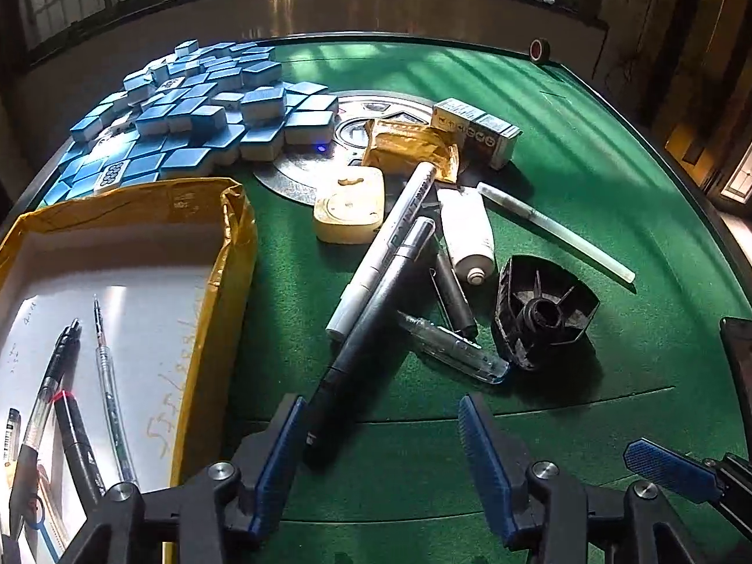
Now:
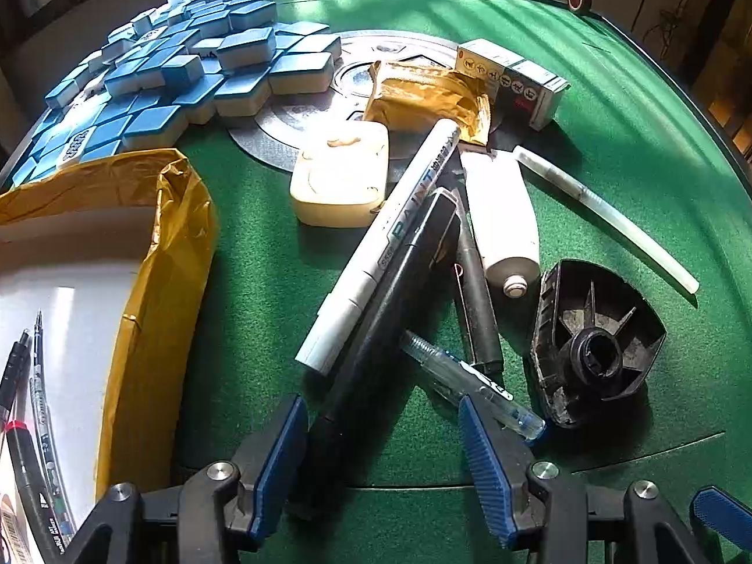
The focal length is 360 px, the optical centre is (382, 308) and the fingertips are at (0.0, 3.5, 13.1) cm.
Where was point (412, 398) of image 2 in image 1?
[407, 356]
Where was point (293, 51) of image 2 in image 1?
[301, 108]
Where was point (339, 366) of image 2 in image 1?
[348, 339]
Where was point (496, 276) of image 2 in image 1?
[461, 269]
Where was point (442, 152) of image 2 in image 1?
[422, 186]
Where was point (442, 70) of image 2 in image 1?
[421, 125]
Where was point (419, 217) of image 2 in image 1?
[408, 234]
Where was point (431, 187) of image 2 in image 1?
[416, 213]
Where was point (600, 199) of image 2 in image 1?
[547, 218]
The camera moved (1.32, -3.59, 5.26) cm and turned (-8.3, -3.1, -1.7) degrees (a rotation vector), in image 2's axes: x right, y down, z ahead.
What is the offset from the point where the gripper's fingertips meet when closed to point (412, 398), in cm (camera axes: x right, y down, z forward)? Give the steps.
In image 1: (407, 356)
Lens distortion: small
With the camera's turn undone = (407, 356) rotated by (8.3, 3.1, 1.7) degrees = (426, 305)
Disparity in y = 305 - 398 = -93 px
Pixels from centre = 305 - 308 = -3 px
Depth = (focal length * move down - pixels from centre * move ahead) / disparity = (360 * (-3.59) - (-3) * 5.26) / (-93) = (-1292.4 - (-15.78)) / (-93) = -1276.62 / (-93) = 13.7 cm
Right of the camera = (x - centre x) * depth / focal length = (412 - 382) * 13.7 / 360 = 1.1 cm
Down from the camera = (y - centre y) * depth / focal length = (398 - 308) * 13.7 / 360 = 3.4 cm
From the fingertips = (right, down, depth) - fingertips = (1.1, 3.4, 13.7) - (0.0, 3.5, 13.1) = (1.1, -0.1, 0.6) cm
Between the fingers? maybe
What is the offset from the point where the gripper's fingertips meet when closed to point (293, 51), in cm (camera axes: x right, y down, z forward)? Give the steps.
In image 1: (301, 108)
Lens distortion: too large to triangulate
Estimated depth ~ 21.6 cm
Right of the camera ~ -6.8 cm
Down from the camera ~ -19.6 cm
From the fingertips = (right, down, depth) - fingertips = (-6.8, -19.6, 21.6) - (0.0, 3.5, 13.1) = (-6.8, -23.1, 8.5) cm
Between the fingers? no
